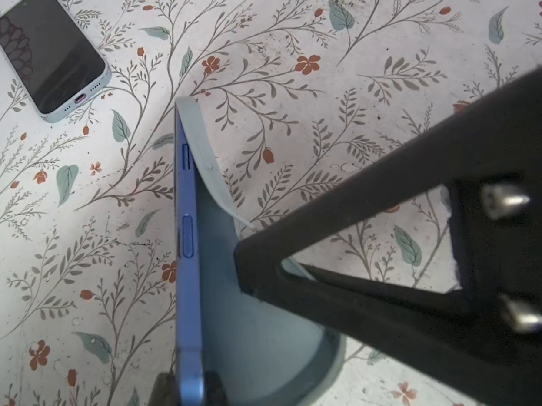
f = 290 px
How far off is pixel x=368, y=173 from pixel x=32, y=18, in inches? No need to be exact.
about 14in
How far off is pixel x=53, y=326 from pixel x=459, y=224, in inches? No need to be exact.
about 9in
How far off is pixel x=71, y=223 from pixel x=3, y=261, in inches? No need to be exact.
about 2in
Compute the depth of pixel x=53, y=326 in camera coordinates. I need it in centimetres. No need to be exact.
about 16cm
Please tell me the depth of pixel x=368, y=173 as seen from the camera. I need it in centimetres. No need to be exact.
about 8cm
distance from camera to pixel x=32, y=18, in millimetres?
about 248mm
